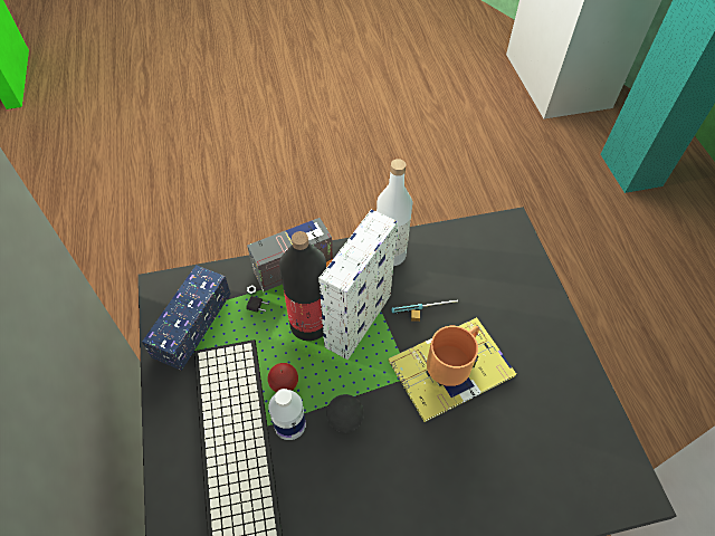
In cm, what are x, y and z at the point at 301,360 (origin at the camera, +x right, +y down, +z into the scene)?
(-12.0, 19.6, 129.2)

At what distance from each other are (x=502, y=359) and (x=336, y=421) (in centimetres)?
38.2

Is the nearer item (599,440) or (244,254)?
(599,440)

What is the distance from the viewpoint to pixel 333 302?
3.692 feet

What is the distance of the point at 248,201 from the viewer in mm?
2633

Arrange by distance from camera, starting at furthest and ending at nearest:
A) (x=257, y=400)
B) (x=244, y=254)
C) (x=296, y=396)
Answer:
(x=244, y=254), (x=257, y=400), (x=296, y=396)

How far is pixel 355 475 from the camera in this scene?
115.8 cm

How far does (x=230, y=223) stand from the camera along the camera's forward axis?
2.56m

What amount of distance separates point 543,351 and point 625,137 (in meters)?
1.66

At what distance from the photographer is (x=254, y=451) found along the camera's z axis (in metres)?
1.16

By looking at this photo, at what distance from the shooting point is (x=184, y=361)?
50.22 inches

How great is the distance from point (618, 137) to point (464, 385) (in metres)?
1.85

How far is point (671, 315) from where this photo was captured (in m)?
2.33

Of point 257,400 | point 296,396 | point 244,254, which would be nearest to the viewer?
point 296,396

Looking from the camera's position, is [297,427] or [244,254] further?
[244,254]

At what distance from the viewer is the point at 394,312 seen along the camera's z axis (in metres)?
1.35

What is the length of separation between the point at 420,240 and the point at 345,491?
61.6cm

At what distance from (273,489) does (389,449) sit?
23.3 cm

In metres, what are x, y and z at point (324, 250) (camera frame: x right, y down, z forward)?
(-0.075, -0.039, 1.375)

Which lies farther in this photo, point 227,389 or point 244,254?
point 244,254

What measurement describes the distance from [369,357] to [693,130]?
1876 mm

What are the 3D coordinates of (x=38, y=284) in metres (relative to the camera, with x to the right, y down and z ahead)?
(-0.586, 0.030, 1.118)

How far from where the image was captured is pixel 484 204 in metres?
2.63
